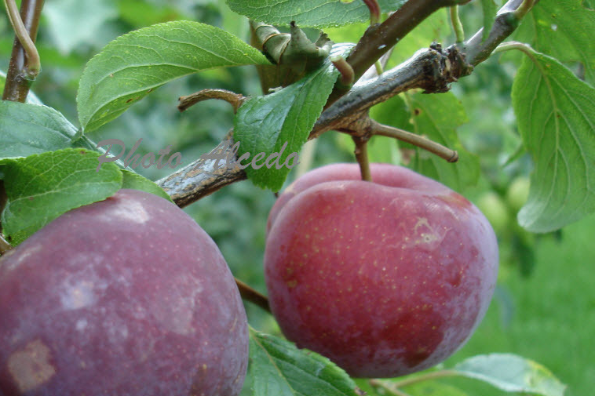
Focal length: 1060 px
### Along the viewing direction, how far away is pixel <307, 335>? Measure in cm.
21.8cm

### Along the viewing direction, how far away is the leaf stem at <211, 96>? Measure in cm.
20.4cm

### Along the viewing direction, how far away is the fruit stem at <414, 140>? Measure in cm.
21.9cm

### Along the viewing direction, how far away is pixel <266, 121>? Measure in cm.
18.7cm

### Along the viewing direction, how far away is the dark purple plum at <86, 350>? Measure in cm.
15.9cm

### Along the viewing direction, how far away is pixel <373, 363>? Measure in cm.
21.6cm

